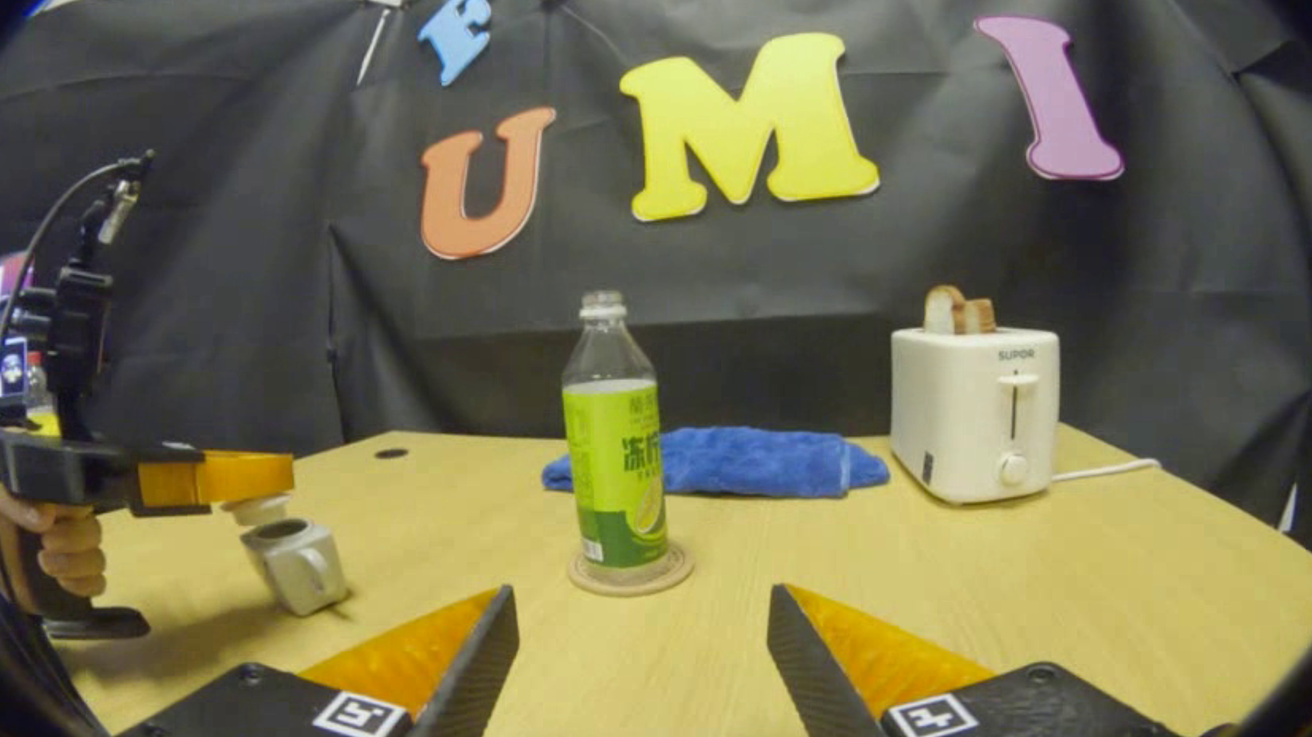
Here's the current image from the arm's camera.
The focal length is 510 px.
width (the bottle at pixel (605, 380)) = 5.8 cm
